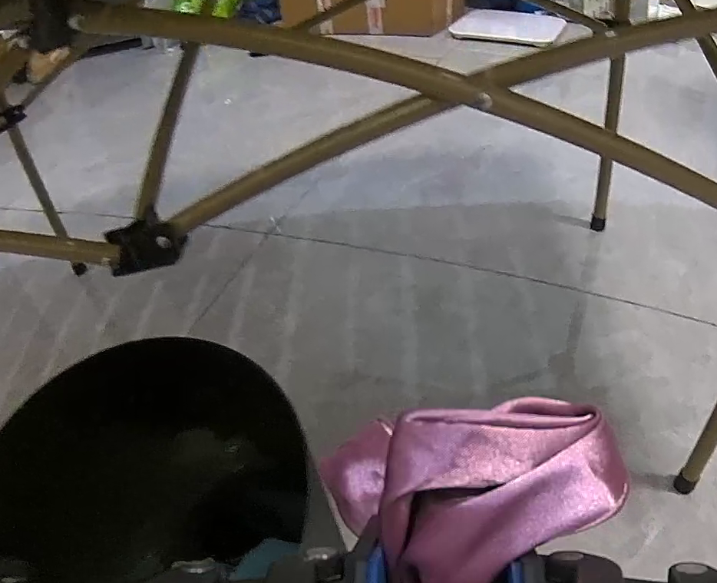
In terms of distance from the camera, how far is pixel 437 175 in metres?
0.942

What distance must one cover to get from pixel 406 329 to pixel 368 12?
50.15 inches

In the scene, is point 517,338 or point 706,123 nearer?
point 517,338

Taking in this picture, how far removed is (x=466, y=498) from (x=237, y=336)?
63.8 cm

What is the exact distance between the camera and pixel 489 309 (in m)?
0.691

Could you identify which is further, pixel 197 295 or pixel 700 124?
pixel 700 124

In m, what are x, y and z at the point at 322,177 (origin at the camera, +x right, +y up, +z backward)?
(-0.065, 0.200, -0.986)

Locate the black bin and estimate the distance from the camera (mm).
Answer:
(136, 456), 373 mm

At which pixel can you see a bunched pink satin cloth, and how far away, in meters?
[489,479], 0.107 meters

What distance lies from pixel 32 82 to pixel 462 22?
1.903 m

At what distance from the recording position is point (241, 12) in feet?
6.494

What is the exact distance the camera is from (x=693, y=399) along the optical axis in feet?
1.799

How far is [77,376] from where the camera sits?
32.0 cm

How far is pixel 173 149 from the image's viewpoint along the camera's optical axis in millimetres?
1195

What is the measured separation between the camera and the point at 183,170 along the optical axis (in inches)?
43.52

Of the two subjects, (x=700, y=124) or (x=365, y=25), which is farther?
(x=365, y=25)

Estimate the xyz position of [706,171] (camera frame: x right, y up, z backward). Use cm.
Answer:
(62.0, 24.8, -89.4)

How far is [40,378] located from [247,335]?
0.328 metres

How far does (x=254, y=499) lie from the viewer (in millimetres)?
431
